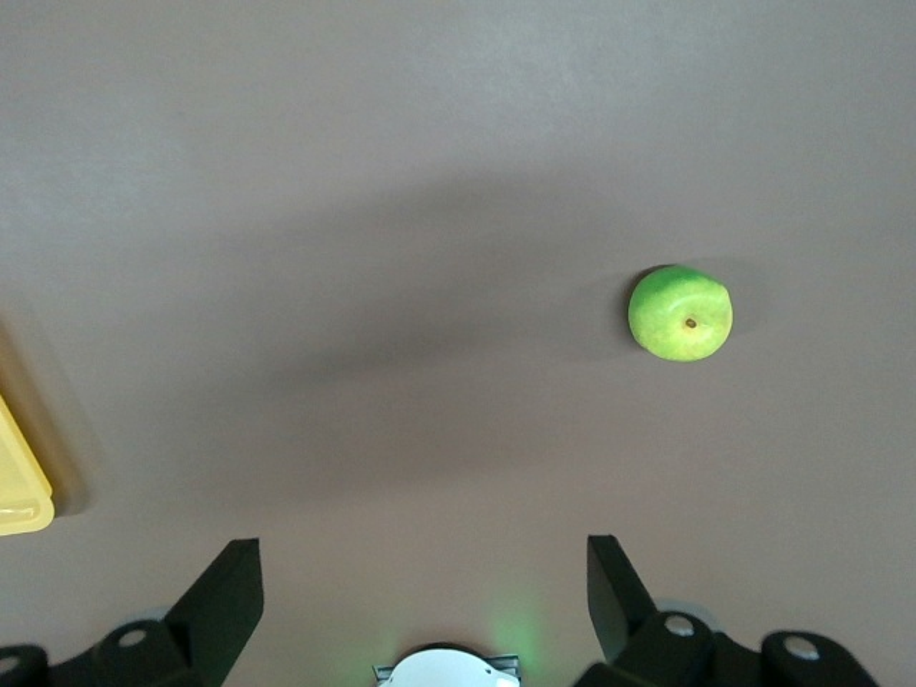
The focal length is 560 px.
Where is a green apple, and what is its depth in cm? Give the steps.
Position in the image: (679, 307)
Edges: (632, 298), (728, 330)
Size in the image = √((728 - 632)² + (330 - 298)²) = 101 px
Physical size ≈ 8.0 cm
Depth = focal length × physical size / size in the image = 560 × 8.0 / 101 = 44.4 cm
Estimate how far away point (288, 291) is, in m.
0.521
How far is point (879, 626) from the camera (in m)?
0.636
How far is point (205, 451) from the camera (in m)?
0.593
